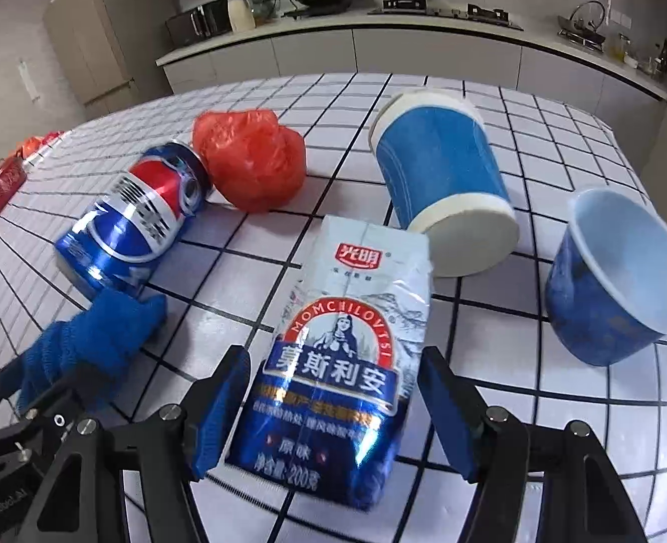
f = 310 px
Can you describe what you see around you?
A table with a white surface and a black grid pattern holds several items, including a blue drink carton, a Pepsi can on its side, two cups and a crumpled red plastic bundle. My gripper fingers are on either side of the carton. Behind the table there is a kitchen counter with pale cabinets.
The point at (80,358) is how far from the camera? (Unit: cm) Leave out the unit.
10.6
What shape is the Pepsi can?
A cylinder
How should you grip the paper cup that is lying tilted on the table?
Close on its sides gently so that the thin wall isn't crushed.
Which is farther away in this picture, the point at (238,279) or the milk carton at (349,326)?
point at (238,279)
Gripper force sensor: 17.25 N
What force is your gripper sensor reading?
17.25 N
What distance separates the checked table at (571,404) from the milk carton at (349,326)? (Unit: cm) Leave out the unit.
11.0
